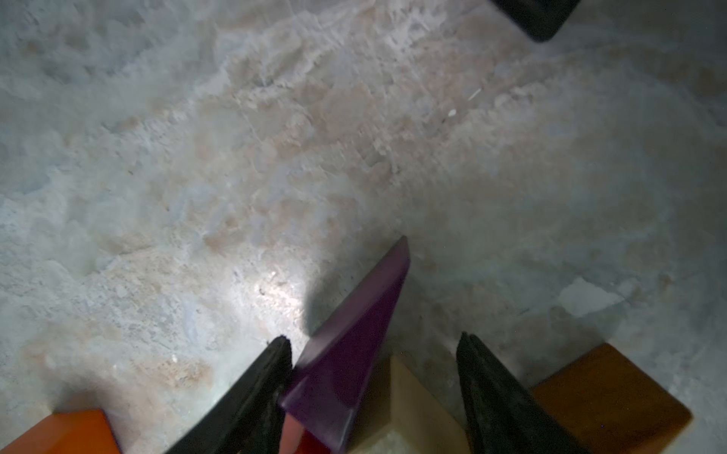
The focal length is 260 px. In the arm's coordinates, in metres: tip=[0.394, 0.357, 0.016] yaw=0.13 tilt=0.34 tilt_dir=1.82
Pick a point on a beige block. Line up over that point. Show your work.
Beige block: at (412, 404)
Where the gripper would land: (371, 370)
Offset right in the image ≈ 0.014 m
Offset up in the image ≈ -0.007 m
Image right, in the arm's axes = (cos(yaw), sin(yaw)) = (cos(0.13), sin(0.13)) = (0.992, 0.130)
Image up, in the arm's axes = (-sin(yaw), cos(yaw)) = (-0.130, 0.992)
Move = offset right × image right + offset up × image up = 0.014 × (0.992, 0.130) + (-0.007) × (-0.130, 0.992) = (0.015, -0.005) m
Goal = tip + move = (0.394, 0.357) + (0.015, -0.005) = (0.409, 0.352) m
Length of the move = √(0.015² + (-0.005)²) = 0.016 m
Lined up before moving (within 0.02 m)? 0.016 < 0.02, so yes
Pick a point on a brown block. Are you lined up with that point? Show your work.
Brown block: at (606, 392)
Where the gripper would land: (371, 370)
Offset right in the image ≈ 0.079 m
Offset up in the image ≈ -0.001 m
Image right, in the arm's axes = (cos(yaw), sin(yaw)) = (cos(0.13), sin(0.13)) = (0.992, 0.130)
Image up, in the arm's axes = (-sin(yaw), cos(yaw)) = (-0.130, 0.992)
Move = offset right × image right + offset up × image up = 0.079 × (0.992, 0.130) + (-0.001) × (-0.130, 0.992) = (0.078, 0.009) m
Goal = tip + move = (0.394, 0.357) + (0.078, 0.009) = (0.472, 0.366) m
Length of the move = √(0.078² + 0.009²) = 0.079 m
Lined up (within 0.02 m)? 0.079 ≥ 0.02, so no
